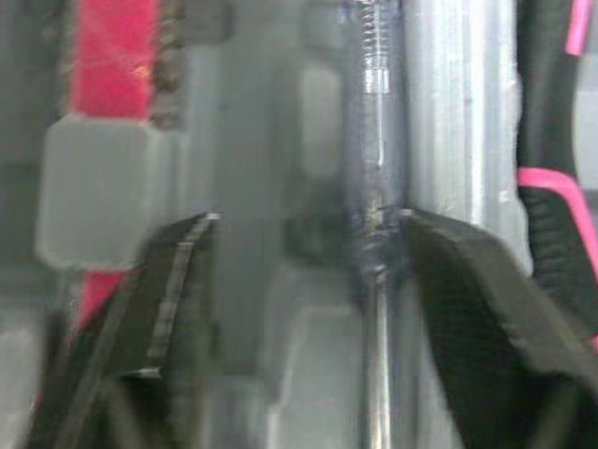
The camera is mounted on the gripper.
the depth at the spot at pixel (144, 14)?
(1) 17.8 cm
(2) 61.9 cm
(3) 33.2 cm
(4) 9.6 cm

4

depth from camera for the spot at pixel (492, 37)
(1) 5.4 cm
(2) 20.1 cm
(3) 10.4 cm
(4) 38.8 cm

3

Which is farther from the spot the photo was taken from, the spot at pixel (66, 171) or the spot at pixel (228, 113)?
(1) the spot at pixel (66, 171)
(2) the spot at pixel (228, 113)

2

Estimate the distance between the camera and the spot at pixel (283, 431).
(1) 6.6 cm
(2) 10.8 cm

2

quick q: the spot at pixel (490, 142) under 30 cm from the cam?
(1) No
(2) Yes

2

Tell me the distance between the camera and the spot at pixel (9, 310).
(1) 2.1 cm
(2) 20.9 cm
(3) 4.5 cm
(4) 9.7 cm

4

